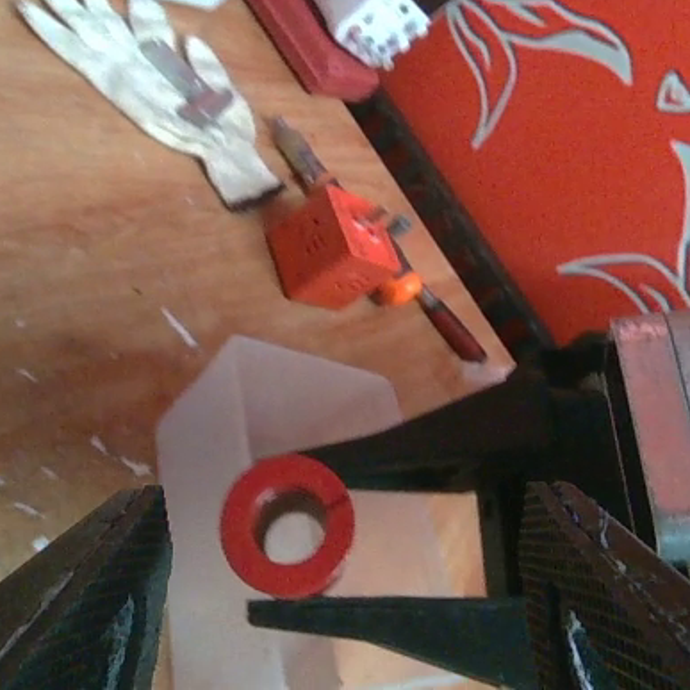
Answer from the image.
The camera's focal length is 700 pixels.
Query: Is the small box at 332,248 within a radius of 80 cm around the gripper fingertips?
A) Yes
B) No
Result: A)
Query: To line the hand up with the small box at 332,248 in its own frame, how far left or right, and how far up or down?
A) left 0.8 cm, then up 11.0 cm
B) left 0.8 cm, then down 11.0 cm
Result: B)
